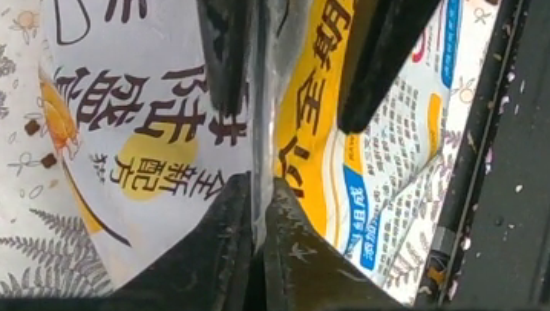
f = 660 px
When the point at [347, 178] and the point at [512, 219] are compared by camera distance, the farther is the point at [512, 219].
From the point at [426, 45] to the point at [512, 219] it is 17.4 cm.
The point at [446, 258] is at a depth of 36.9 cm.
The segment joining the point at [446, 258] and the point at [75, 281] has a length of 20.6 cm.
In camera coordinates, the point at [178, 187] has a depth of 16.9 cm.
